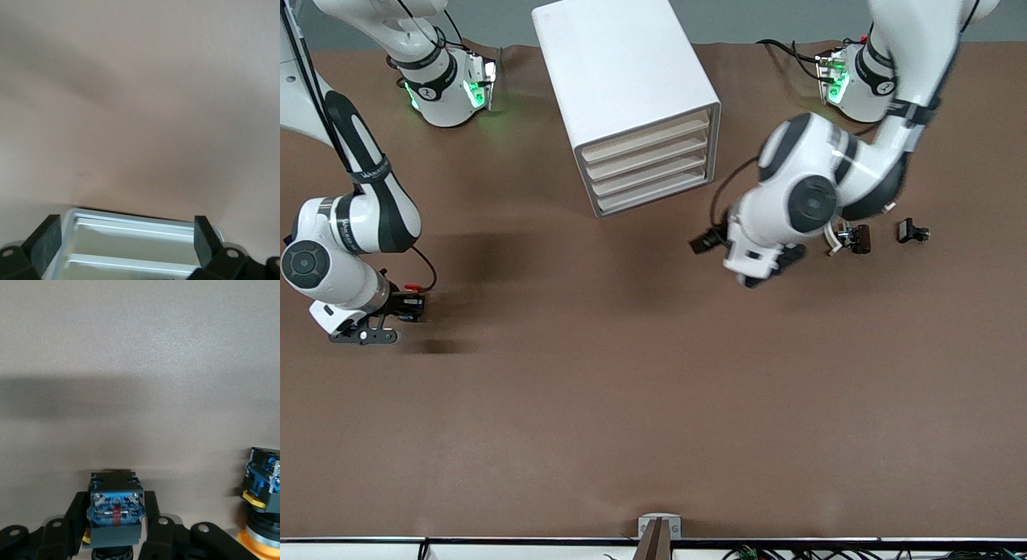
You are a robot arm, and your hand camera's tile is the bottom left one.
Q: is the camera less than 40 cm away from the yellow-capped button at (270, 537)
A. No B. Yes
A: B.
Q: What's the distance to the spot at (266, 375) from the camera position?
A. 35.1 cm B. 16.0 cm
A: B.
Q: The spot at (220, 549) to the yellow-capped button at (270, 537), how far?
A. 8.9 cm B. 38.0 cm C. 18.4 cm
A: A.
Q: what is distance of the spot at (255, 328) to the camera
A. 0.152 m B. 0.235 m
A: A.
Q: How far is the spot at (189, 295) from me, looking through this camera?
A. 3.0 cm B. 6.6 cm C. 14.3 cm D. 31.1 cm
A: C.
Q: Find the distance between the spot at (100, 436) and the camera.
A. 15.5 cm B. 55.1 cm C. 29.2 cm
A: A.
